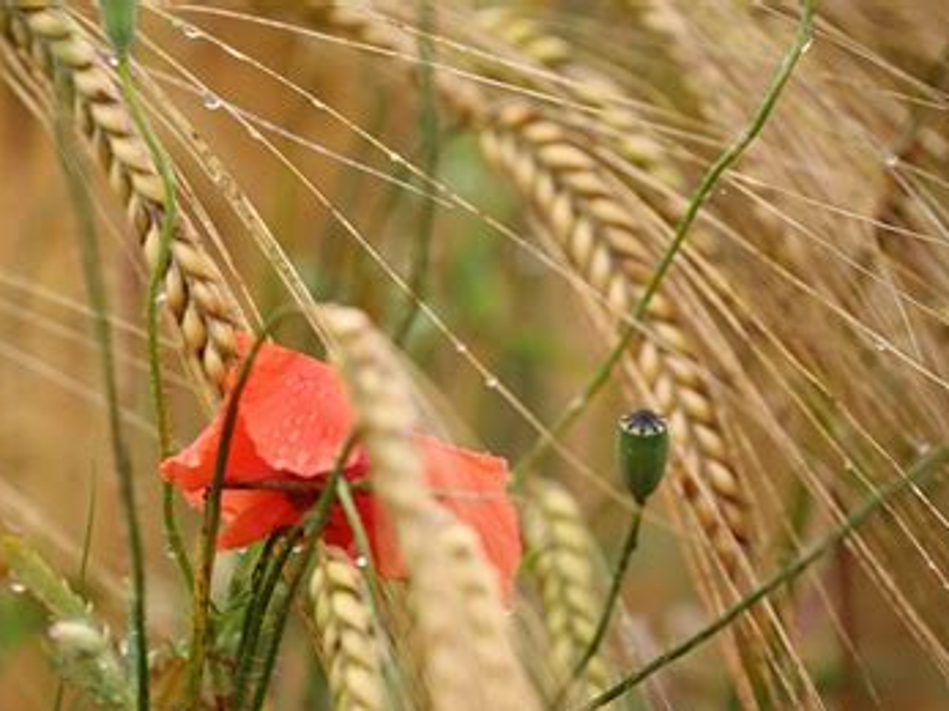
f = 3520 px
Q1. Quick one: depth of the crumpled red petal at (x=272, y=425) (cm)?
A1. The camera sees the crumpled red petal at (x=272, y=425) at a depth of 54.9cm.

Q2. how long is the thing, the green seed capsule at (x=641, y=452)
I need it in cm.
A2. The true length of the green seed capsule at (x=641, y=452), not its pixel size, is 1.6cm.

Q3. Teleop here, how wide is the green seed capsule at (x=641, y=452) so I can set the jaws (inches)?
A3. Width-wise, the green seed capsule at (x=641, y=452) comes in at 0.3in.

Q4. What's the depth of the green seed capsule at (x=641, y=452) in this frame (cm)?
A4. The green seed capsule at (x=641, y=452) lies at roughly 58.9cm from the camera.

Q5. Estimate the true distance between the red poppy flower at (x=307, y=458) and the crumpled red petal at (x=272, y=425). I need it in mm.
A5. Straight-line distance, the red poppy flower at (x=307, y=458) to the crumpled red petal at (x=272, y=425): 8mm.

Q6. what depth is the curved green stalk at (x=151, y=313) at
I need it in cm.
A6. From the lens, the curved green stalk at (x=151, y=313) is about 55.9cm away.

